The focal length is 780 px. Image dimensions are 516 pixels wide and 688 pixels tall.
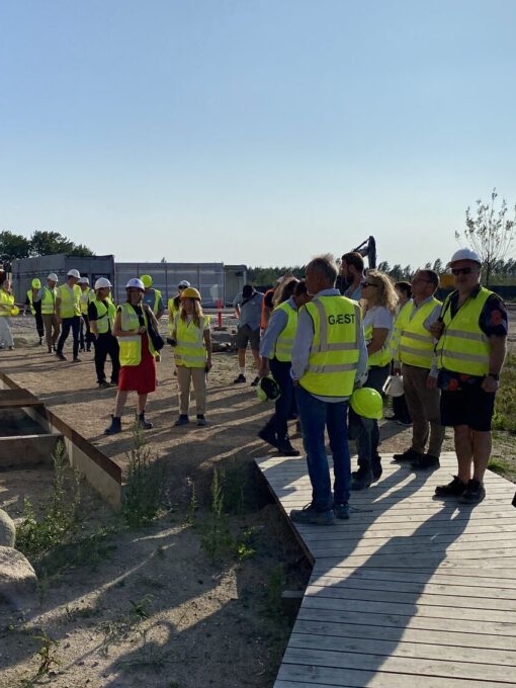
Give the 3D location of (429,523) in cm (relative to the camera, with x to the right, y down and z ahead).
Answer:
(120, 125, 546)

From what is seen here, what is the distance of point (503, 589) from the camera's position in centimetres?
432

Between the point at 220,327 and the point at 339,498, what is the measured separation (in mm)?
19378

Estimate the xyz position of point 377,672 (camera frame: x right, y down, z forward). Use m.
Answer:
(0.53, 1.45, 3.47)

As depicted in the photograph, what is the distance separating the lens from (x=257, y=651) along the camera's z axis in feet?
14.6

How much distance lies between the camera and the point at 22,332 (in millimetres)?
26651

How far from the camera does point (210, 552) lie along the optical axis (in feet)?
18.9

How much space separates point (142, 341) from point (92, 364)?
26.2 ft

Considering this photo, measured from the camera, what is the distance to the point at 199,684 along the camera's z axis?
4.08 m

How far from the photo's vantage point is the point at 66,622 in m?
4.71

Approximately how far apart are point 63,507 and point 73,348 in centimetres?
1231

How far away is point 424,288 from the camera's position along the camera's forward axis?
669cm

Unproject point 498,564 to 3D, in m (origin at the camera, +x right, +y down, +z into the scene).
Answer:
(1.45, 1.32, 4.70)

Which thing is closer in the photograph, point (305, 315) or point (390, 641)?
point (390, 641)

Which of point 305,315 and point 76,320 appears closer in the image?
point 305,315

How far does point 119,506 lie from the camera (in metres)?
6.76

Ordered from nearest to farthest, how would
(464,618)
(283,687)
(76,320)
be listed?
(283,687)
(464,618)
(76,320)

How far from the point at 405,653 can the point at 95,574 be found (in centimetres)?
260

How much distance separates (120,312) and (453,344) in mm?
4603

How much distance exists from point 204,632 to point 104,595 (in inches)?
32.9

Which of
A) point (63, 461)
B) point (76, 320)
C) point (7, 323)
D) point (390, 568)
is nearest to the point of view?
point (390, 568)

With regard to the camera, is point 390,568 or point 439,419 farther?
point 439,419

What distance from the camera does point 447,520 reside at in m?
5.51
